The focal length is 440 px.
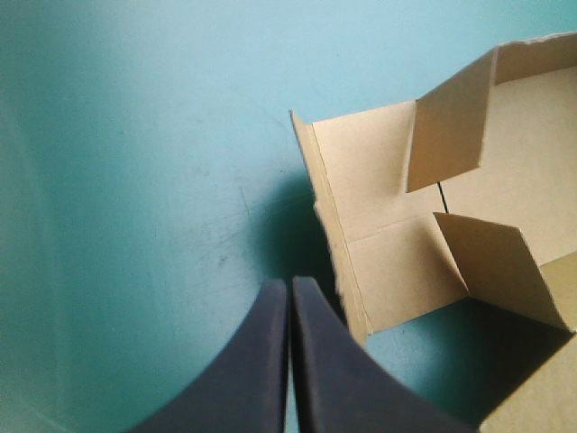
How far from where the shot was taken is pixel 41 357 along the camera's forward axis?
12.55 inches

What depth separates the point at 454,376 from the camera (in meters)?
0.370

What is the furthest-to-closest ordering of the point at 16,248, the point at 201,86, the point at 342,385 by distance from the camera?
1. the point at 201,86
2. the point at 16,248
3. the point at 342,385

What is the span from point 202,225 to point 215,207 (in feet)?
0.064

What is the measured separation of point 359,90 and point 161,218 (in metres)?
0.241

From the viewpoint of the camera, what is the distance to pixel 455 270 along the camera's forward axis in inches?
14.99

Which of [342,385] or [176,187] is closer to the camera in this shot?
[342,385]

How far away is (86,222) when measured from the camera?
0.361 m

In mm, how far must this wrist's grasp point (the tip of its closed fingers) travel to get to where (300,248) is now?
269

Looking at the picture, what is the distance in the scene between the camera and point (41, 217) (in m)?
0.356

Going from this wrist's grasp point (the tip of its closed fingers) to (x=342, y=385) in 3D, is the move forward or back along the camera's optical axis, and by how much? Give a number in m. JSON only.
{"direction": "back", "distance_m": 0.050}

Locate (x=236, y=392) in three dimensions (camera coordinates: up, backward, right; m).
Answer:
(-0.030, -0.068, -0.007)

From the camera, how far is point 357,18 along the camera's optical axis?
1.666 ft

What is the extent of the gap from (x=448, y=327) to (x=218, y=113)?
0.282 meters

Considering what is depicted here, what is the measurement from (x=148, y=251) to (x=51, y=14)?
25.5 centimetres

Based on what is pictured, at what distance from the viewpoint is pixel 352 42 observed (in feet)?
1.614

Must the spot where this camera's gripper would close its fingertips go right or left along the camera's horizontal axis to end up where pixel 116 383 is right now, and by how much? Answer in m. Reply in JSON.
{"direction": "left", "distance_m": 0.122}

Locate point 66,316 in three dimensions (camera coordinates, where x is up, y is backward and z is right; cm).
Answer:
(-9.0, -33.2, -16.1)

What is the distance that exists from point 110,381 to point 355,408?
0.309 m

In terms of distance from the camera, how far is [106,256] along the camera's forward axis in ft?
1.161

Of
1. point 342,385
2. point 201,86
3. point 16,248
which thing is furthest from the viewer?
point 201,86

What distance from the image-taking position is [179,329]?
0.343 metres

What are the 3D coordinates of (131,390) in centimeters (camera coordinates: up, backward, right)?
(-14.0, -32.1, -11.0)

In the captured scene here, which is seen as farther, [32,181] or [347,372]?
[32,181]

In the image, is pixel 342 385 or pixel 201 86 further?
pixel 201 86

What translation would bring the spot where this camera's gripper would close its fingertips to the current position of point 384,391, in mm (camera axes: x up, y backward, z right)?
(2, 52, 13)
